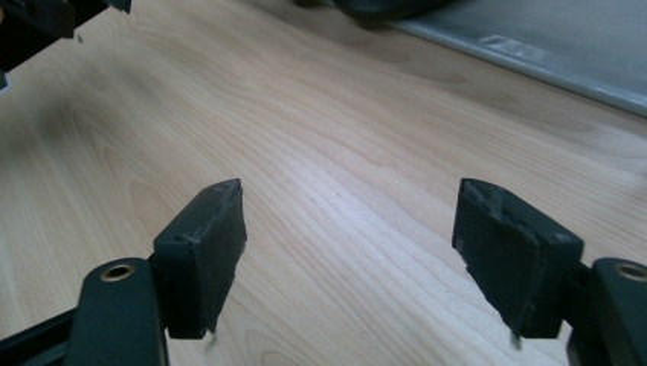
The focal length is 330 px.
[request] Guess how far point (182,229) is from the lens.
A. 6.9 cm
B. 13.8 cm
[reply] A
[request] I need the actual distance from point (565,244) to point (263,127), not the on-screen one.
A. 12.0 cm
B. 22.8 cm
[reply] B
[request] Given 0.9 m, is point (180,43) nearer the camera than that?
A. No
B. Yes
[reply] B
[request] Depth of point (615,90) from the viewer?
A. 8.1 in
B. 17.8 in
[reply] A
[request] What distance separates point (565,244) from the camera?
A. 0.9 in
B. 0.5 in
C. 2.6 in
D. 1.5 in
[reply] C
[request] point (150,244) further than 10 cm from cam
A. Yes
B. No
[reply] A
